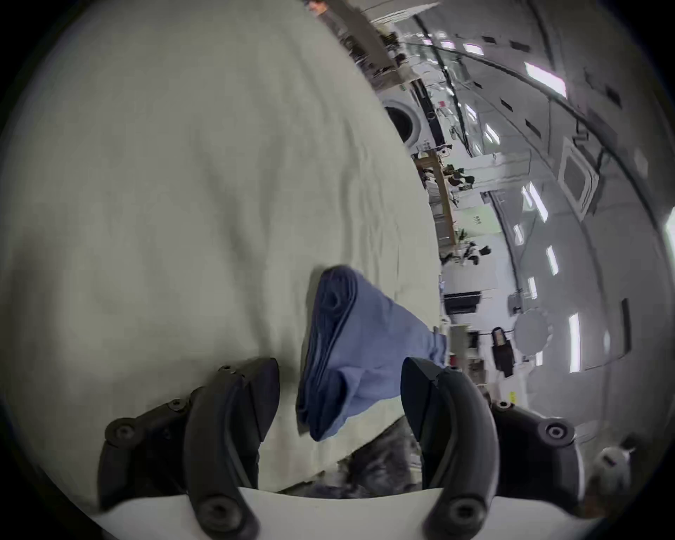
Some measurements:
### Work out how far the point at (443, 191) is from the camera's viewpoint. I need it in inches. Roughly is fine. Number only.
64

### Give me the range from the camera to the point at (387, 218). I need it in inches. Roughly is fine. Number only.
13

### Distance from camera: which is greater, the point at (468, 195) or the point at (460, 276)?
point at (468, 195)

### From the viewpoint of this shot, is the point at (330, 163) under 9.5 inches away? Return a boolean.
true

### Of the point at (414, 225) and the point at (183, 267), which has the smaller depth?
point at (183, 267)

